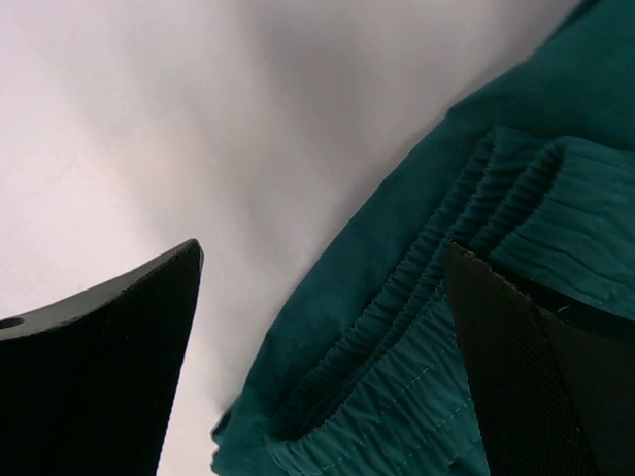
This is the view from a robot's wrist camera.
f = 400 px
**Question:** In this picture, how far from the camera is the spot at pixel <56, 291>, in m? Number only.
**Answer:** 0.252

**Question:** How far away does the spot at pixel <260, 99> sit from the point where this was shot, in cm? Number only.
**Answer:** 19.4

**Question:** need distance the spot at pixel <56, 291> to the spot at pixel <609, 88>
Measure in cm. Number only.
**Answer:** 30.3

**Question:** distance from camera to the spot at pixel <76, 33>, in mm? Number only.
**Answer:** 212

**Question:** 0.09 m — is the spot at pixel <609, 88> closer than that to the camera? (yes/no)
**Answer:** no

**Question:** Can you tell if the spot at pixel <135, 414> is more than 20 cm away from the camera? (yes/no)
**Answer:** no

